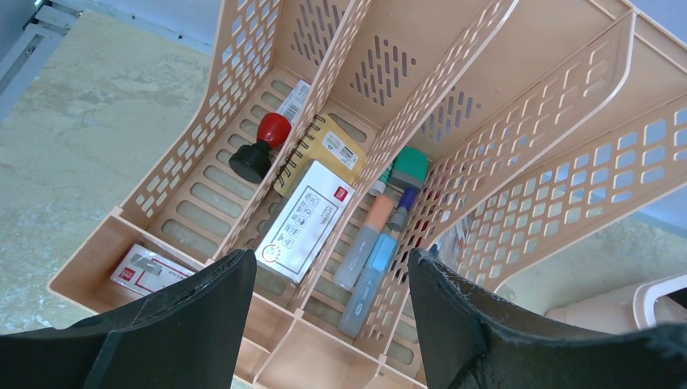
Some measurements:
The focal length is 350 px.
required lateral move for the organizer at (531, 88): right
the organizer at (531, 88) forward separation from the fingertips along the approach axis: 19.4 centimetres
